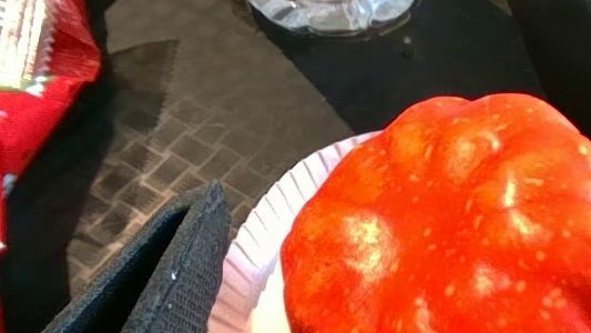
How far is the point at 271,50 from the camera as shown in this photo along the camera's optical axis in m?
0.27

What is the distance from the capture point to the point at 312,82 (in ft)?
0.84

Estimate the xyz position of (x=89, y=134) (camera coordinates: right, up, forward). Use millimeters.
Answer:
(-64, 10, 254)

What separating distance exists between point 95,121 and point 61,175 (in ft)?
0.07

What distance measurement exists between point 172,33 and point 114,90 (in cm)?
3.0

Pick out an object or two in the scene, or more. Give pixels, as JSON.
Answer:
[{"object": "orange-red round fruit", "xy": [467, 273]}]

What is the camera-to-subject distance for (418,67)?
258 millimetres

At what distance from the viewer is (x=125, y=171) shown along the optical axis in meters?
0.24

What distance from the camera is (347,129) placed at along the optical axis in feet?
0.80

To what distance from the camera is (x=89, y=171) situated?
0.24 m

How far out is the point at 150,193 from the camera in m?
0.24

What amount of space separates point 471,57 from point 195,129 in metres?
0.10

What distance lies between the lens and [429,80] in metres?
0.26

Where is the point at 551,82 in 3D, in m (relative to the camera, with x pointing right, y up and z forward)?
(0.088, 0.029, 0.240)
